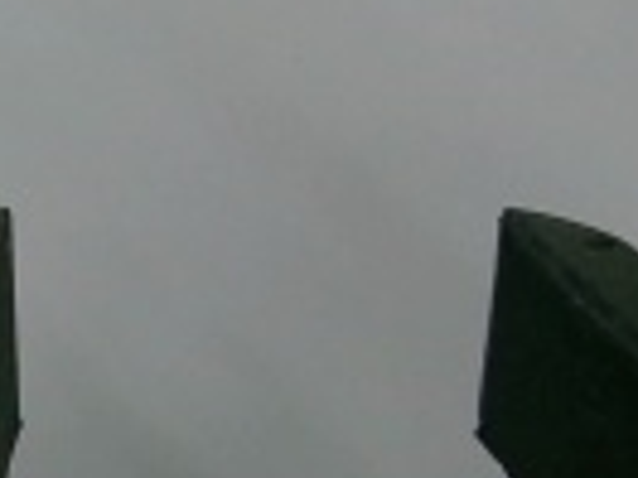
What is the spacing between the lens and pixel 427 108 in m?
0.197

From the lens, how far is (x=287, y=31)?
0.196m

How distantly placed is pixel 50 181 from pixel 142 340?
30 millimetres

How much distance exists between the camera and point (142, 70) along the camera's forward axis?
180 millimetres

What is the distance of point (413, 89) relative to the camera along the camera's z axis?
19.8 centimetres

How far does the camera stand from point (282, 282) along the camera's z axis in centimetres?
16.9

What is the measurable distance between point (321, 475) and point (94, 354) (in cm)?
3.7

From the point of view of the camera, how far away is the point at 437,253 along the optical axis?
18.2 centimetres

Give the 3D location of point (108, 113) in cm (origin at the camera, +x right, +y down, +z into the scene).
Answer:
(-3.6, -2.1, 17.4)

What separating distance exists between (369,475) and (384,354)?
0.066 feet

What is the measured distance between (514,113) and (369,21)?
3.2 centimetres

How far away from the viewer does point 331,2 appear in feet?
0.665

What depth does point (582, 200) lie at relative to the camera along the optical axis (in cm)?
19.8

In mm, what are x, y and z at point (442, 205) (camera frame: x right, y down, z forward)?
(20, -6, 187)

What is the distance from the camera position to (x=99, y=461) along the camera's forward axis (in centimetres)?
14.5

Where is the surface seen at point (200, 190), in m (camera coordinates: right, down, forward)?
(-0.020, -0.008, 0.172)
